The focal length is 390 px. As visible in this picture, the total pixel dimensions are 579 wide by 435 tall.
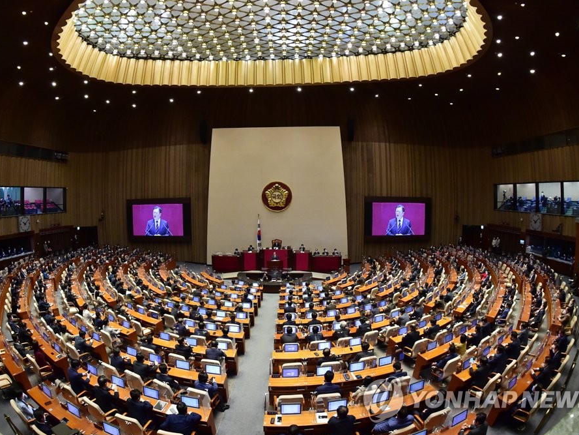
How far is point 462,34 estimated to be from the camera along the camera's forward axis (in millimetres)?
19765

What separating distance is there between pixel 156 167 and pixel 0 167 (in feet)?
32.4

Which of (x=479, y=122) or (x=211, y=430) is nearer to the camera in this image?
(x=211, y=430)

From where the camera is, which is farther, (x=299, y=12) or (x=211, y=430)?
(x=299, y=12)

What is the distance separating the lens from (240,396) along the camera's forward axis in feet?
30.2

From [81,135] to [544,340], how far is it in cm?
3074

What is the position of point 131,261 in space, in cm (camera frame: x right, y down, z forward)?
(-991, 273, 2399)

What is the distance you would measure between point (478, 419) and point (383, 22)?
18.4 metres

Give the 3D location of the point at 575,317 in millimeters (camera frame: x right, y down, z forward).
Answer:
(8212, 2886, 11590)

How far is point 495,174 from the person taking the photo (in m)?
28.0

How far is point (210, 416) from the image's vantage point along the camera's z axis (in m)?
7.32

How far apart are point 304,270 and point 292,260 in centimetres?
105

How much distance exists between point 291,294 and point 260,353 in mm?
5502

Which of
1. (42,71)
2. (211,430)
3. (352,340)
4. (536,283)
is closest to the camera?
(211,430)

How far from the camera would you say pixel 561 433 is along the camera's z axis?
1677 mm

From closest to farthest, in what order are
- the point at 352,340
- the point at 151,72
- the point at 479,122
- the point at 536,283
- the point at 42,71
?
the point at 352,340, the point at 536,283, the point at 42,71, the point at 151,72, the point at 479,122

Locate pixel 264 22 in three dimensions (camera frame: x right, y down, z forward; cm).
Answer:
(-126, -981, 1959)

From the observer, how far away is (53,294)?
595 inches

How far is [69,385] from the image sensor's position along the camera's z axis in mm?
7978

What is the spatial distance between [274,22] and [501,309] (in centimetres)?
1636

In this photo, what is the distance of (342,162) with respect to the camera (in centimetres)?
2848

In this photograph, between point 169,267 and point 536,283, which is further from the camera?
point 169,267

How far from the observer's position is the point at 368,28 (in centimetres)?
2032
